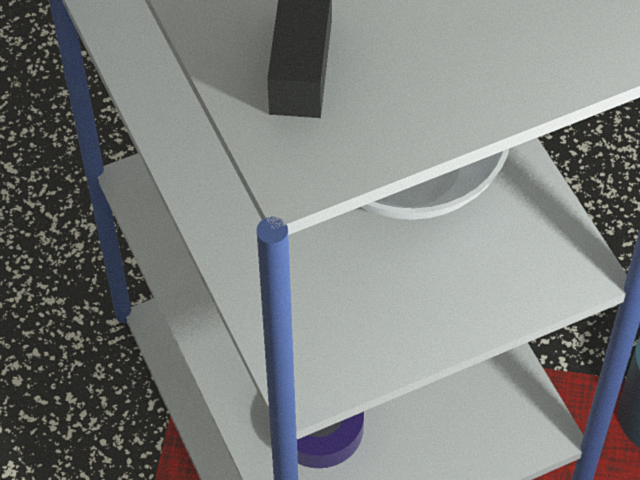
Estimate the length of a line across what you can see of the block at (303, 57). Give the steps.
Actual span ≈ 2.5 cm
Edge pixels: (271, 54), (326, 60)
Span in pixels = √((326 − 271)² + (60 − 54)²) = 55 px
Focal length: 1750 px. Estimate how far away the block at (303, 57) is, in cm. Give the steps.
Depth = focal length × actual span / span in pixels = 1750 × 2.5 / 55 = 79.5 cm
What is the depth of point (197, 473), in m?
1.35
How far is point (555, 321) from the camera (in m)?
0.95
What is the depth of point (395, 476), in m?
1.12
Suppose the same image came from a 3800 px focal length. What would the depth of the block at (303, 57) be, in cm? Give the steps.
Depth = focal length × actual span / span in pixels = 3800 × 2.5 / 55 = 172.7 cm
